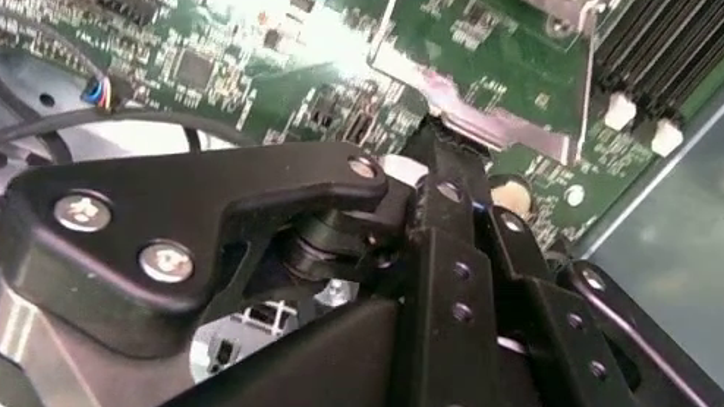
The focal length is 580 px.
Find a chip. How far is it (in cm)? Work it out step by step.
Location: (195, 71)
Edge pixels: (177, 62), (210, 78)
Size in pixels = √((210 − 177)² + (78 − 62)²) = 37 px
True size ≈ 1.2 cm
Distance = focal length × true size / size in pixels = 580 × 1.2 / 37 = 18.8 cm
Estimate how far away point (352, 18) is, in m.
0.190
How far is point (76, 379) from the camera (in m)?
0.063
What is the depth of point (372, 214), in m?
0.117
